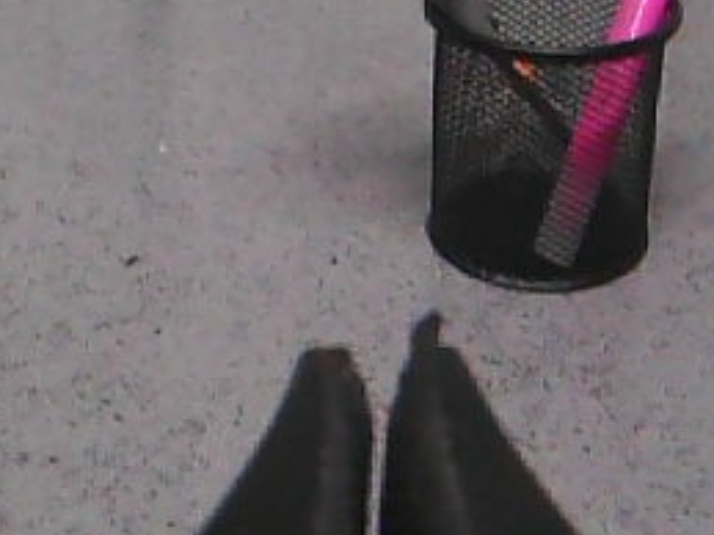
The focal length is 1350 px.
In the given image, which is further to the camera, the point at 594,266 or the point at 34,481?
the point at 594,266

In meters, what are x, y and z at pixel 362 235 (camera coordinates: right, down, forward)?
(0.002, -0.012, 0.505)

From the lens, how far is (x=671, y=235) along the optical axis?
19.86 inches

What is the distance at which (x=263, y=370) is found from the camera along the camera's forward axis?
44.2 centimetres

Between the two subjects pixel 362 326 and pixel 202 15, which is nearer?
pixel 362 326

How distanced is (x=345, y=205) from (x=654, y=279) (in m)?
0.119

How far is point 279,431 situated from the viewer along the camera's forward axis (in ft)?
0.321

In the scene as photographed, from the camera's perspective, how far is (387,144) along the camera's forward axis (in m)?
0.563

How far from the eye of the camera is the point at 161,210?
52.0cm

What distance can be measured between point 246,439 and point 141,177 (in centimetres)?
15.9

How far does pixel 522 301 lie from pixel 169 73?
22.7 cm

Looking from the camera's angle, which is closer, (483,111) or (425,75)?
(483,111)

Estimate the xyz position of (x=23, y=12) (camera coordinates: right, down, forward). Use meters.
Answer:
(-0.166, -0.126, 0.669)

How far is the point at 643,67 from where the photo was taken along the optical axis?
43.6 cm

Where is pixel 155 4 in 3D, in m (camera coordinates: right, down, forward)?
(-0.102, -0.133, 0.679)

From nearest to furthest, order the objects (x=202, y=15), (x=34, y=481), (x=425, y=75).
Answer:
(x=34, y=481) < (x=425, y=75) < (x=202, y=15)

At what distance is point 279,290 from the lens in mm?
476

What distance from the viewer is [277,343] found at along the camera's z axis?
0.452 metres

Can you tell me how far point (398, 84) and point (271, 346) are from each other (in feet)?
0.641

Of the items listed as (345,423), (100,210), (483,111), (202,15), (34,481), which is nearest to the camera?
(345,423)

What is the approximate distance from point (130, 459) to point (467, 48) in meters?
0.161

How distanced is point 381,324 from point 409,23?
246mm

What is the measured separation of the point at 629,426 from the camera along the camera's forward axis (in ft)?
1.377
